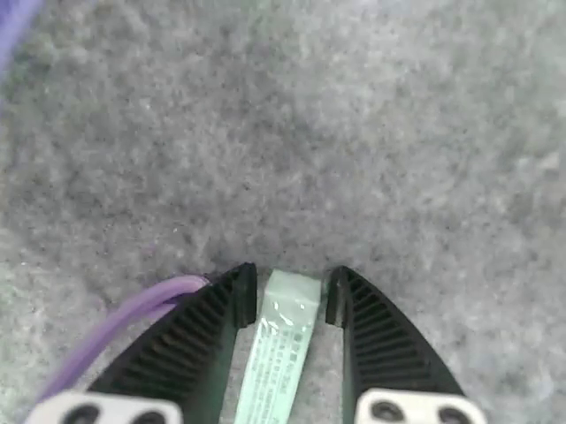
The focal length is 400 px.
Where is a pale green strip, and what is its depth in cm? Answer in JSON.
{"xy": [285, 332], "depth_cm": 11.4}
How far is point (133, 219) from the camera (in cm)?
12.2
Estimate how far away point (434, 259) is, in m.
0.116
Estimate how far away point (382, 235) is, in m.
0.116
